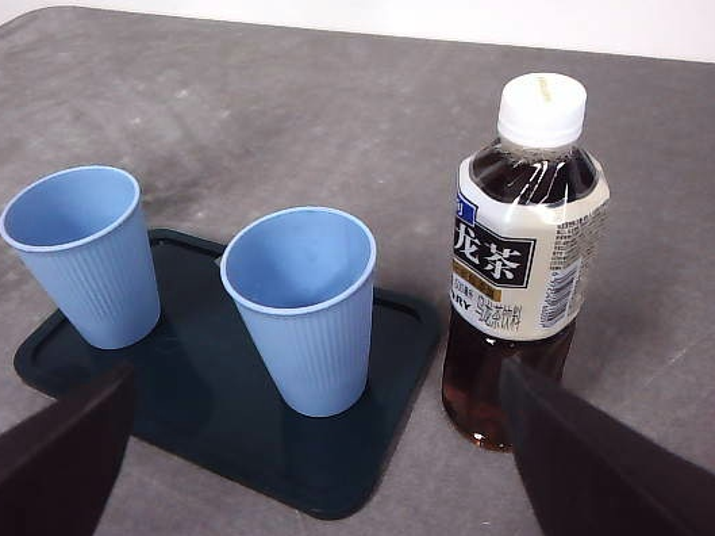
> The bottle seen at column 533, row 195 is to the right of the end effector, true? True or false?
true
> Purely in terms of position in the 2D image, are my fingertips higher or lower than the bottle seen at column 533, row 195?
lower
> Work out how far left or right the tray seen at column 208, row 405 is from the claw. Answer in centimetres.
left 6.8 cm
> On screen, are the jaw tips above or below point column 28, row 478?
above
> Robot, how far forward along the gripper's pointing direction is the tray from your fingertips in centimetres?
around 21.3 cm
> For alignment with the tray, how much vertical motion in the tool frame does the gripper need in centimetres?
down 16.5 cm
